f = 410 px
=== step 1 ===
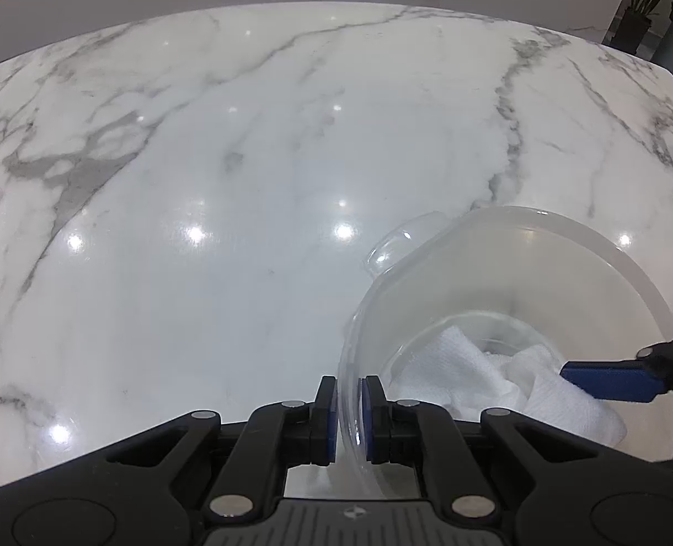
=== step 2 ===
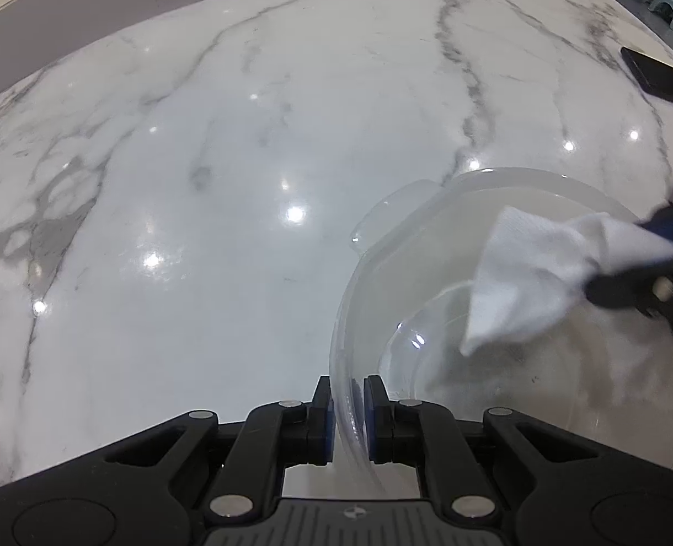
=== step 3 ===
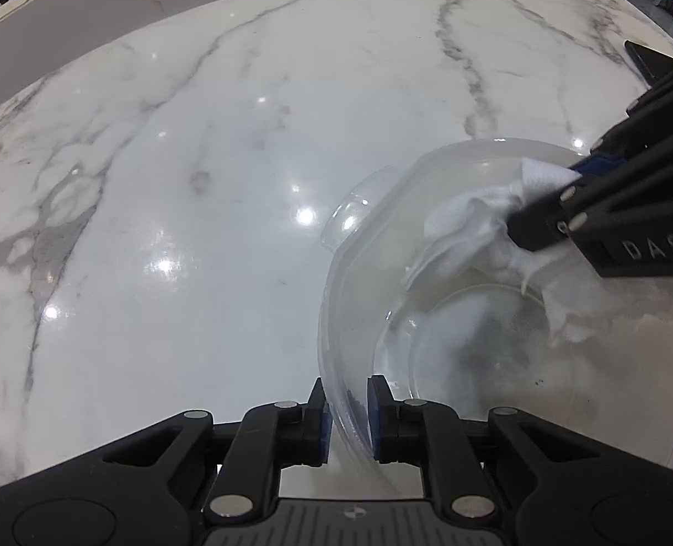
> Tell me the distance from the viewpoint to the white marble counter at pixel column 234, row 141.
approximately 27.5 centimetres
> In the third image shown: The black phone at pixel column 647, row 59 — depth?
approximately 31.2 centimetres
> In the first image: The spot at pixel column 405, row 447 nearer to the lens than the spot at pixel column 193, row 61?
yes
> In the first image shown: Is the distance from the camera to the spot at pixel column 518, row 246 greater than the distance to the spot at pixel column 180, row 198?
no
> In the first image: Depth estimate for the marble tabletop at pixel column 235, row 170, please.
approximately 28.1 centimetres
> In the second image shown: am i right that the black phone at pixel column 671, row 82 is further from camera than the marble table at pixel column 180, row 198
yes
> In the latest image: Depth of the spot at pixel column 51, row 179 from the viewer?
approximately 27.6 centimetres
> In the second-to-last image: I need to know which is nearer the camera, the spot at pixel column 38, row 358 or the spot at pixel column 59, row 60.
the spot at pixel column 38, row 358
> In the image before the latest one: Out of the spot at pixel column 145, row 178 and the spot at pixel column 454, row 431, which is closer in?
the spot at pixel column 454, row 431
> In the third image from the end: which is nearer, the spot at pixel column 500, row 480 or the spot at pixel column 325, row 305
the spot at pixel column 500, row 480
